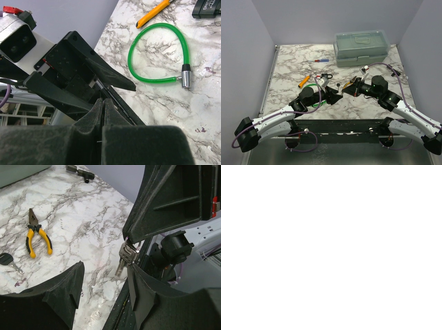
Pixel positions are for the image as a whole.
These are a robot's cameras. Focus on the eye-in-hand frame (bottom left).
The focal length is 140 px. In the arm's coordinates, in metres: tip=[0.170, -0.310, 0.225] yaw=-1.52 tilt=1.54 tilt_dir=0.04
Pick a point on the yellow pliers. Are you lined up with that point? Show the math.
Yellow pliers: pixel (42, 234)
Where the gripper would land, going straight down: (69, 310)
Gap right in the image ≈ -0.105 m
Gap up in the image ≈ 0.172 m
Image right, in the arm's axes = (cos(yaw), sin(yaw)) = (cos(-1.52), sin(-1.52)) = (0.051, -0.999)
Image up, in the arm's axes = (-sin(yaw), cos(yaw)) = (0.999, 0.051)
Move = gap right × image right + gap up × image up = -0.105 × (0.051, -0.999) + 0.172 × (0.999, 0.051) = (0.166, 0.114) m
New position = tip + move = (0.170, -0.310) + (0.166, 0.114) = (0.336, -0.196) m
Distance to move = √(0.166² + 0.114²) = 0.201 m
Lined up (within 0.02 m)? 0.201 ≥ 0.02, so no
